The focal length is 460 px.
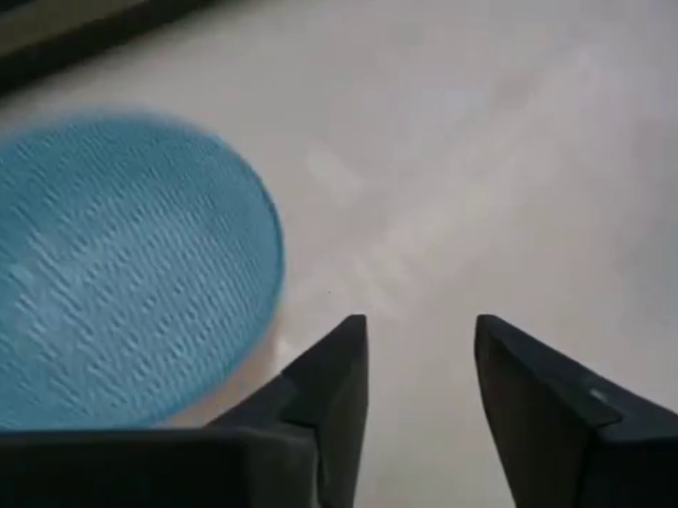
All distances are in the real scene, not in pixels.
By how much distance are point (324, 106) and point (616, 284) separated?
20.7 centimetres

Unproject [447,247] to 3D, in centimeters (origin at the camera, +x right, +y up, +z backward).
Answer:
(6.1, 0.4, -25.2)

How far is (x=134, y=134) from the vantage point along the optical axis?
0.619 feet

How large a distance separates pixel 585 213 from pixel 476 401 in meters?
0.15

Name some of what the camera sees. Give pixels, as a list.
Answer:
- light blue bowl [86,268]

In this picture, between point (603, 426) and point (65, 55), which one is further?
point (65, 55)

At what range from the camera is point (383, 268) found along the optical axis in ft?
0.79

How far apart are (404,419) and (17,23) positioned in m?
0.29

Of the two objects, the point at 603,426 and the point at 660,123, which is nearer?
the point at 603,426

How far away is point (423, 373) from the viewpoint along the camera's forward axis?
0.22 m

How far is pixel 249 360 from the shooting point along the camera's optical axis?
21.1 centimetres

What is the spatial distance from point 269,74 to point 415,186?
11.2 centimetres

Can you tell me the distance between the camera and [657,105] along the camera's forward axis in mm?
335

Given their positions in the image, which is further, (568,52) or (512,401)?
(568,52)

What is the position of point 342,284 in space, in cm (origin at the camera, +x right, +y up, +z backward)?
(0.2, -1.5, -23.3)

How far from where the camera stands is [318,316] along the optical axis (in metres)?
0.23

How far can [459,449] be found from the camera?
0.688ft

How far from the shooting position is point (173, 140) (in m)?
0.19
